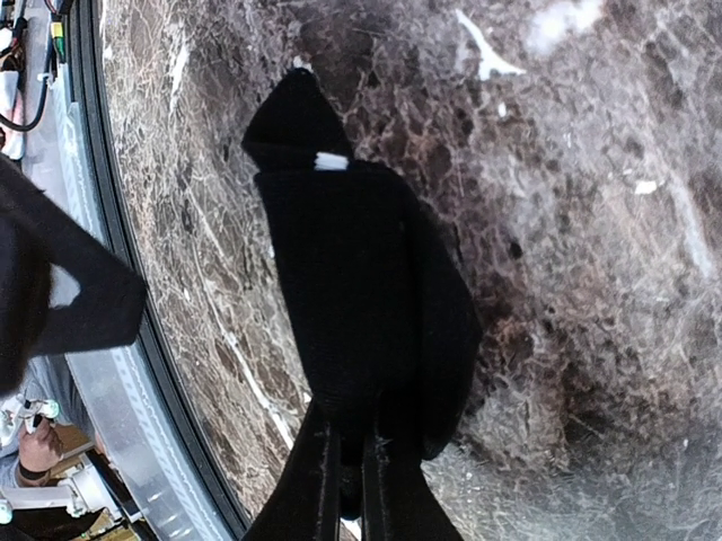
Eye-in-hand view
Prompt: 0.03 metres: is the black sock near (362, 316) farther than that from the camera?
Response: yes

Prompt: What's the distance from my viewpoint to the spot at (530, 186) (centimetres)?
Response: Roughly 6.7 centimetres.

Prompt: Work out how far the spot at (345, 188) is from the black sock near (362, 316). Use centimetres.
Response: About 2.6 centimetres.

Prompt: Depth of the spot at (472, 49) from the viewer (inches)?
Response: The depth is 2.7 inches.

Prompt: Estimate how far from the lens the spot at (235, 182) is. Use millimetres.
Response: It's roughly 121 millimetres from the lens.

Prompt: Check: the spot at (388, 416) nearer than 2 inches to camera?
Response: no

